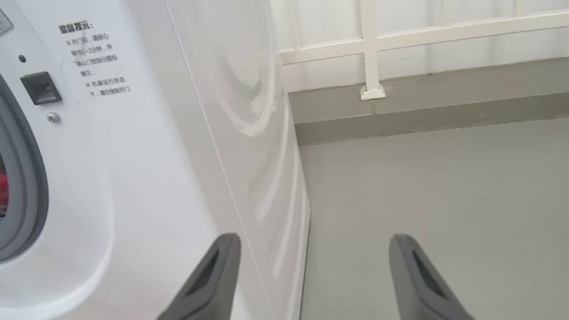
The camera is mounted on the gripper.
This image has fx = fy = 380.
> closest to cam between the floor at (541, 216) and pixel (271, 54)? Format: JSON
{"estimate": "pixel (271, 54)"}
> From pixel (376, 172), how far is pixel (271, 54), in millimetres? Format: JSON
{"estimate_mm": 460}
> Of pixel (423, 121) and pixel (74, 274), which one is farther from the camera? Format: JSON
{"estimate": "pixel (423, 121)"}
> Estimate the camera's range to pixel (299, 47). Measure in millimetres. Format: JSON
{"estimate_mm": 1098}
